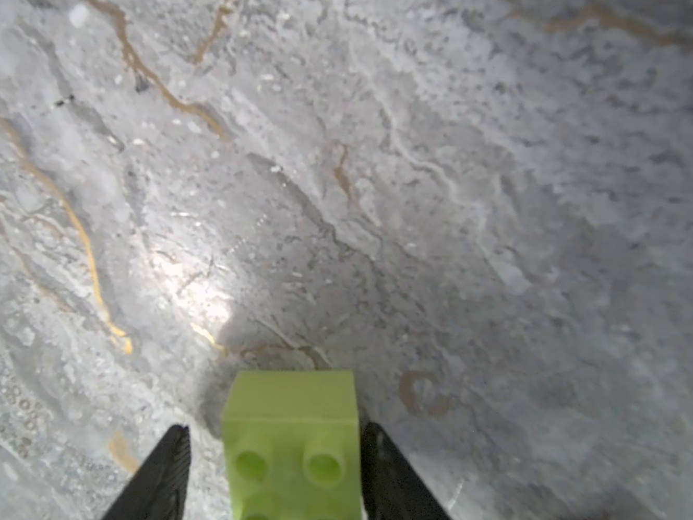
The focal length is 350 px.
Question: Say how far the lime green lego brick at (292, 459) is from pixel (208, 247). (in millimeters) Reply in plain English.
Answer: The distance from the lime green lego brick at (292, 459) to pixel (208, 247) is 51 mm.

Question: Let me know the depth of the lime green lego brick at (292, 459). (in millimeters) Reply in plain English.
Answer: Looking through the camera, the lime green lego brick at (292, 459) is about 81 mm away.

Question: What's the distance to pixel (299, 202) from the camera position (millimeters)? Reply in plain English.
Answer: The distance from the camera to pixel (299, 202) is 83 mm.

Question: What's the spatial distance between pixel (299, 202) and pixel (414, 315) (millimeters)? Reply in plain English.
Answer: The direct distance between pixel (299, 202) and pixel (414, 315) works out to 38 mm.

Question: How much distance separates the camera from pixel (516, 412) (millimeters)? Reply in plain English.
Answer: Looking through the camera, pixel (516, 412) is about 100 mm away.

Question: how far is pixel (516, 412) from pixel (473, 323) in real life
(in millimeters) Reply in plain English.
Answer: The straight-line distance between pixel (473, 323) and pixel (516, 412) is 25 mm.

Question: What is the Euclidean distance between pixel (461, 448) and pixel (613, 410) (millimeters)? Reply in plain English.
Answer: The straight-line distance between pixel (461, 448) and pixel (613, 410) is 36 mm.

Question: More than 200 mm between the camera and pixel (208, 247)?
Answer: nope

